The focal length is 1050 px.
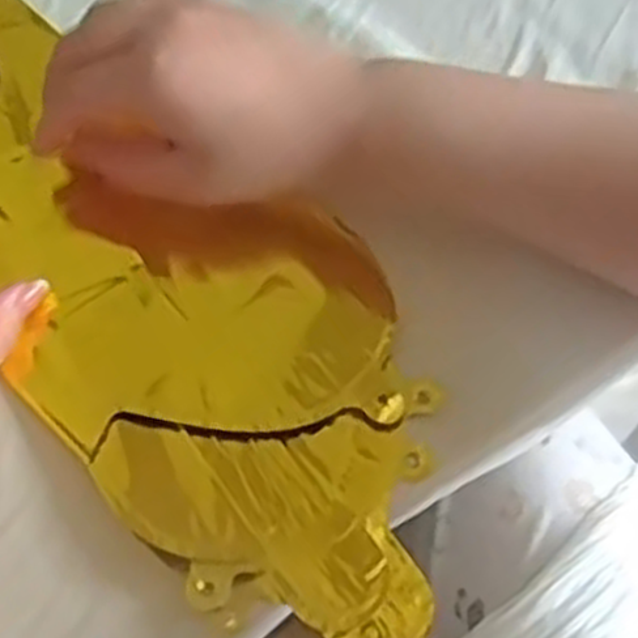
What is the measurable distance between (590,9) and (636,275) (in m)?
0.165

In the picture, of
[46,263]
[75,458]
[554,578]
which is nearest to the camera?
[75,458]

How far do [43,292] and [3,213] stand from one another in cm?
5.1

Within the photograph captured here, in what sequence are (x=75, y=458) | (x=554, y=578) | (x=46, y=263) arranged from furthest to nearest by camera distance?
1. (x=554, y=578)
2. (x=46, y=263)
3. (x=75, y=458)

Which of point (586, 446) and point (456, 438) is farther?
point (586, 446)

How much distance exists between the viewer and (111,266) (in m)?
0.449

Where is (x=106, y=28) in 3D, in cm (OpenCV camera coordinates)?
(-8.6, -11.8, 41.3)

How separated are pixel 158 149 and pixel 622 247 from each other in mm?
187

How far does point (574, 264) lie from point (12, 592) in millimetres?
246

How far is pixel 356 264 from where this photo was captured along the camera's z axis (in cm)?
45.6

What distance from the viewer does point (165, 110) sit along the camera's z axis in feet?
1.311

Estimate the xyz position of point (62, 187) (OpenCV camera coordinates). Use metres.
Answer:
(-0.119, -0.061, 0.480)

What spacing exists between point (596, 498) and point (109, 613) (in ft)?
1.053

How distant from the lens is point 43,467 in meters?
0.409

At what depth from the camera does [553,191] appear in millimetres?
415

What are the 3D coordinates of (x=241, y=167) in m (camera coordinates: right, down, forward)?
(-0.030, -0.059, 0.406)

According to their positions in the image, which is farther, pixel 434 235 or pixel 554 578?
pixel 554 578

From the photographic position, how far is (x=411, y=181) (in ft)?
1.414

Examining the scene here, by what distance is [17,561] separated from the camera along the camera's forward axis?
39.5 centimetres

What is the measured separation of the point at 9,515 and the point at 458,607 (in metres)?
0.306

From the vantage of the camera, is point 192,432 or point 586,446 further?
point 586,446

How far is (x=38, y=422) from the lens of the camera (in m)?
0.417

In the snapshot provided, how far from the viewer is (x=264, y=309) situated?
436mm
